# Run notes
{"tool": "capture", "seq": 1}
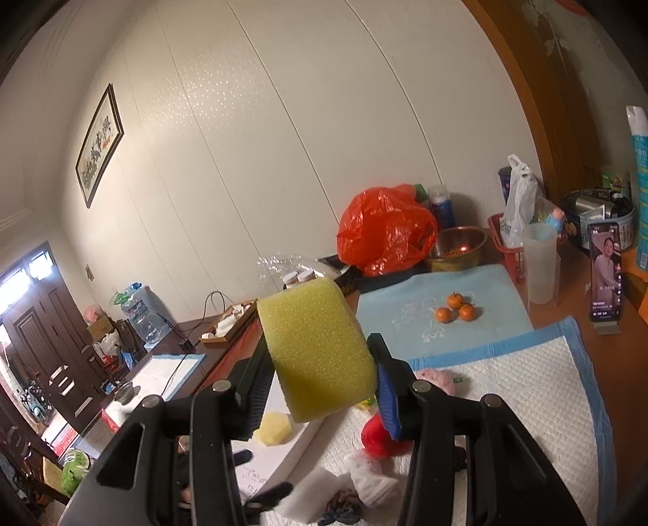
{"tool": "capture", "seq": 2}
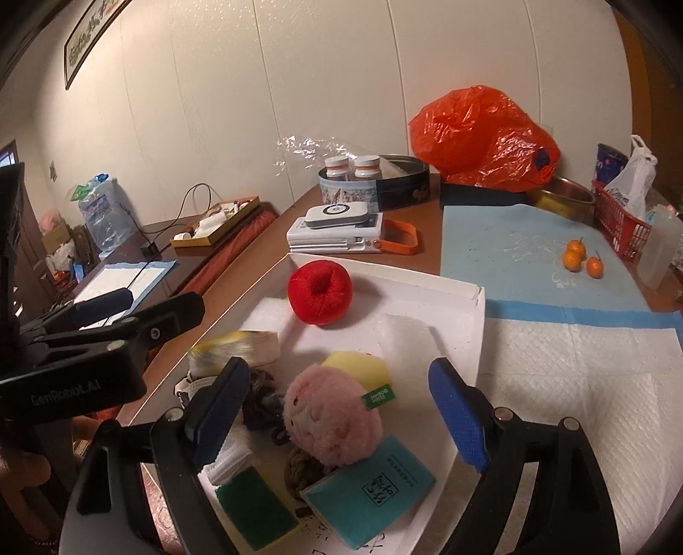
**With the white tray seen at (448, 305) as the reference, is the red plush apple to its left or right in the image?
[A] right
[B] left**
B

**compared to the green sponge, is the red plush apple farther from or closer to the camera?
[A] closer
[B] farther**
B

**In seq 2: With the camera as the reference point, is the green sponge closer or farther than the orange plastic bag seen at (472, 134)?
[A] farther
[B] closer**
B

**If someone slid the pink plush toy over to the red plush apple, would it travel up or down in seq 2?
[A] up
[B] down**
A

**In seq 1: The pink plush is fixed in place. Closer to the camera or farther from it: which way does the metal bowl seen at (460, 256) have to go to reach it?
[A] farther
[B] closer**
B

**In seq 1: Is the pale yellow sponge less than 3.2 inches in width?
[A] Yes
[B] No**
A

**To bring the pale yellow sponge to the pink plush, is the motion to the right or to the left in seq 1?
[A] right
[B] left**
A

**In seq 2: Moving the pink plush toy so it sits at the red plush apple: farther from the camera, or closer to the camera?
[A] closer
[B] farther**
B

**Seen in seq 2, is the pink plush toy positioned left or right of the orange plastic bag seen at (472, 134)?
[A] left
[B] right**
A

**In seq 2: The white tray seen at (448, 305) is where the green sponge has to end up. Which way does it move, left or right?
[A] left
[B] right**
B

